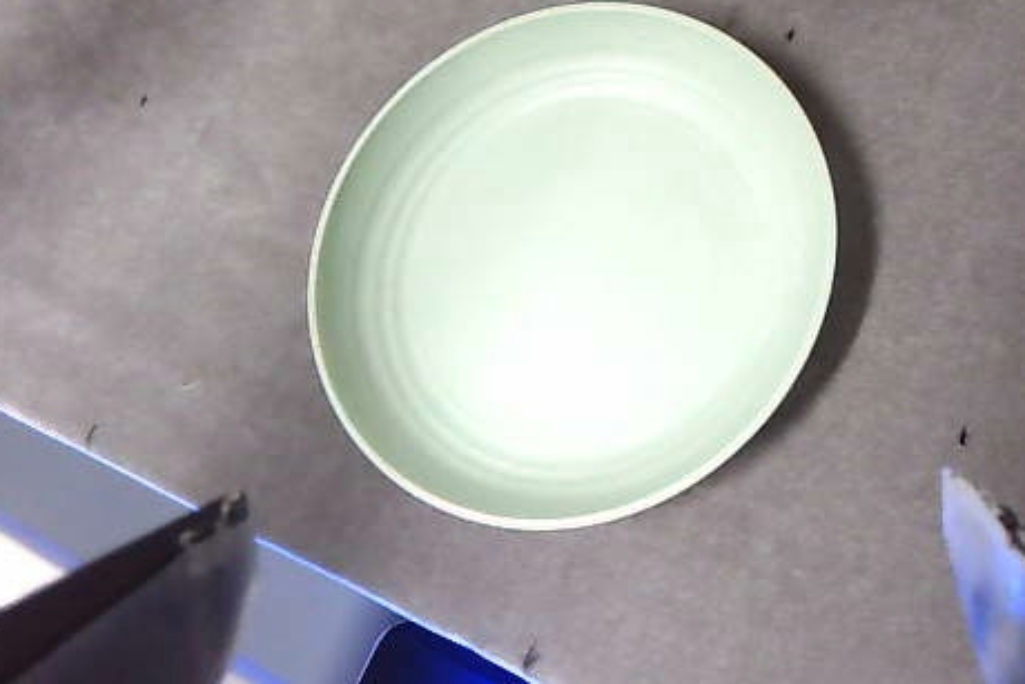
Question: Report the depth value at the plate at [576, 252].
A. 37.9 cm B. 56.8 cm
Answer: A

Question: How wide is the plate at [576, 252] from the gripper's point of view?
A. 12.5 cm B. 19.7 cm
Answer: B

